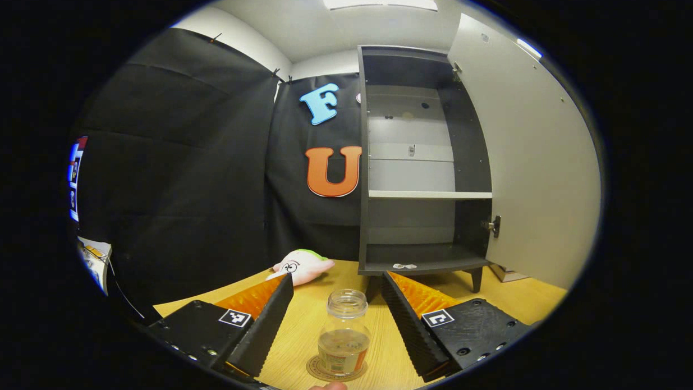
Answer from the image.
### Can you estimate how far the surface at (394, 74) is from the plush toy at (302, 265)?
a) 17.4 cm
b) 87.6 cm
c) 51.2 cm
d) 29.9 cm
b)

### the surface at (394, 74) further than 100 cm from cam
a) No
b) Yes
a)

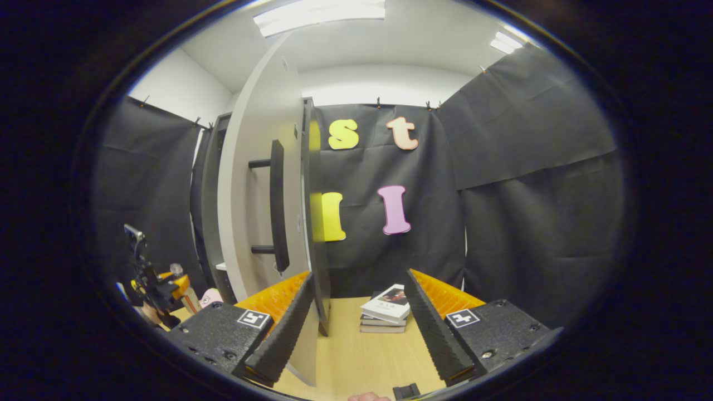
### Can you estimate how far the surface at (406, 135) is from the surface at (439, 184)?
a) 24.0 cm
b) 14.4 cm
c) 40.1 cm
c)

### the surface at (311, 253) further than 20 cm from cam
a) No
b) Yes
b)

